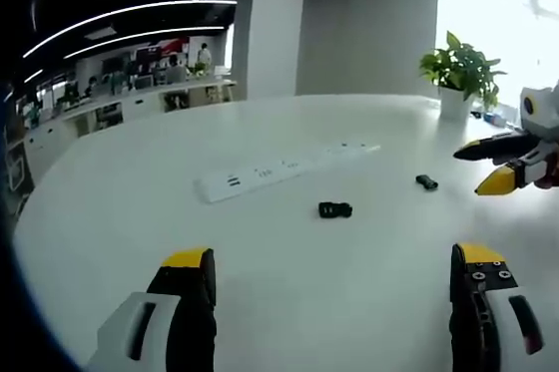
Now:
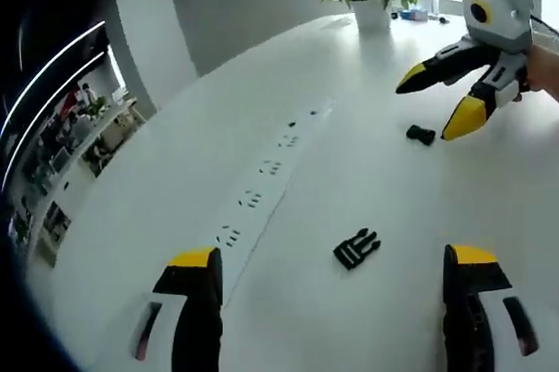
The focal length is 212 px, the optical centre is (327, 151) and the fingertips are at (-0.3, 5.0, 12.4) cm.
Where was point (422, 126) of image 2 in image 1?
[432, 178]
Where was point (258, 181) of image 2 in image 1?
[276, 165]
